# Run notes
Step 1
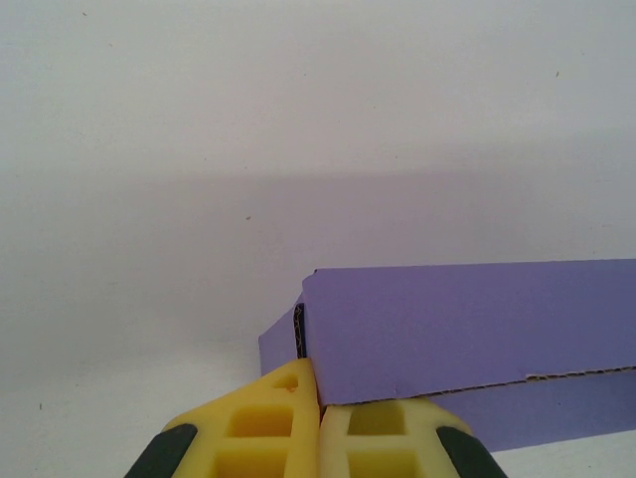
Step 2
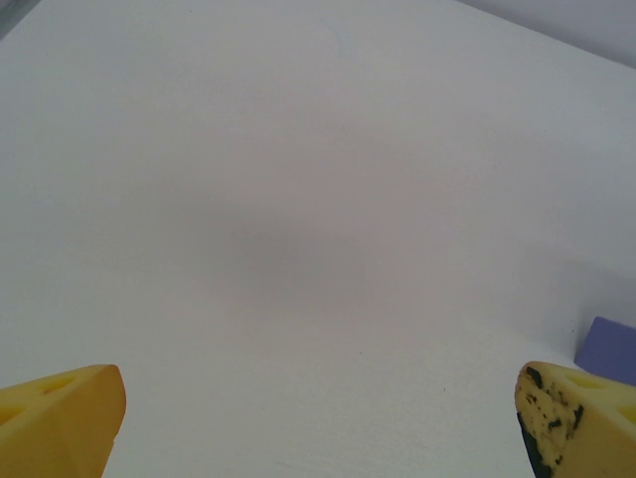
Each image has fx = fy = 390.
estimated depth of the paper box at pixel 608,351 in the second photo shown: 11.1 inches.
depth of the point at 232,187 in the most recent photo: 11.7 inches.
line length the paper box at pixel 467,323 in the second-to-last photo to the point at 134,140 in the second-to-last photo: 7.2 inches.
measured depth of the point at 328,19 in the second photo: 15.4 inches.
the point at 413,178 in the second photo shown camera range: 13.0 inches.
